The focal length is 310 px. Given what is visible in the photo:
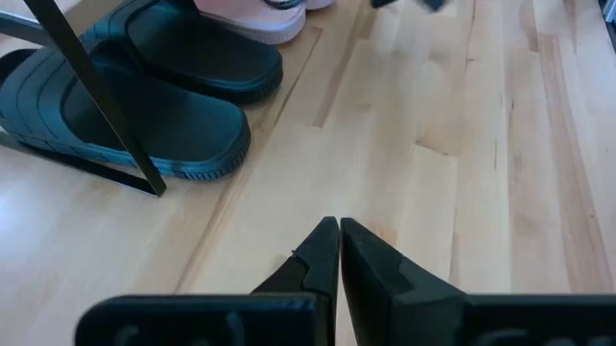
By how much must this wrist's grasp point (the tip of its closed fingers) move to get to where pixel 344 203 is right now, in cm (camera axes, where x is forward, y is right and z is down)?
(15.0, 1.8, 0.4)

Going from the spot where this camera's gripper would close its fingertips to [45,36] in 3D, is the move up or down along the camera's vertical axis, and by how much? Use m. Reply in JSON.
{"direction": "up", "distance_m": 0.083}

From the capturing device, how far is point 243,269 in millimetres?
227

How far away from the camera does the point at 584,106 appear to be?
0.34 meters

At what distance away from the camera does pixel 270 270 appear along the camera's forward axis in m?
0.23

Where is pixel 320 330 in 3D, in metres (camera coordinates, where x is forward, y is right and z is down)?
(0.037, 0.001, 0.018)

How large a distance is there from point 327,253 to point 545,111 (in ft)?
1.20

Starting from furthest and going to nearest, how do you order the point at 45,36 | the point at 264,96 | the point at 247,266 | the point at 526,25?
the point at 526,25
the point at 264,96
the point at 247,266
the point at 45,36

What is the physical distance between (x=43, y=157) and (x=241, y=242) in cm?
18.9

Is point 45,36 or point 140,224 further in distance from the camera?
point 140,224

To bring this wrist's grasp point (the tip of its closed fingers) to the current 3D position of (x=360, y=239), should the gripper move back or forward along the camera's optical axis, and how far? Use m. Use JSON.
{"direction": "back", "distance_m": 0.024}

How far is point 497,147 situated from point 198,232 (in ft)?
0.93

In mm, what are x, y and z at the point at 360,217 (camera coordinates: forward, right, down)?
(254, 40, 34)

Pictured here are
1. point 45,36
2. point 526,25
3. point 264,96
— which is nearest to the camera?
point 45,36

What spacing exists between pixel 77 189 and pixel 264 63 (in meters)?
0.19

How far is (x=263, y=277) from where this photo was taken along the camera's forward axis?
0.739ft

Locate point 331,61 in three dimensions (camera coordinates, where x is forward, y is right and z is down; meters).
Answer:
(0.350, 0.023, -0.130)

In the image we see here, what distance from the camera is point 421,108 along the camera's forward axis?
1.054 feet

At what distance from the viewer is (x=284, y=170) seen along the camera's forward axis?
0.892ft

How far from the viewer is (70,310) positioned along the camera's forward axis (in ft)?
0.67

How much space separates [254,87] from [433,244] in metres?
0.21

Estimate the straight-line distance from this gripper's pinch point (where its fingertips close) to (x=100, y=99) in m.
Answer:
0.15

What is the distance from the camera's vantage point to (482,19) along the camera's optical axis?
414 millimetres

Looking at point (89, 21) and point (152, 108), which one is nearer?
point (89, 21)

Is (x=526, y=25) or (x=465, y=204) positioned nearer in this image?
(x=465, y=204)

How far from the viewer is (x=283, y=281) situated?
0.205ft

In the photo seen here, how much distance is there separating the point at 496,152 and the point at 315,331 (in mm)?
320
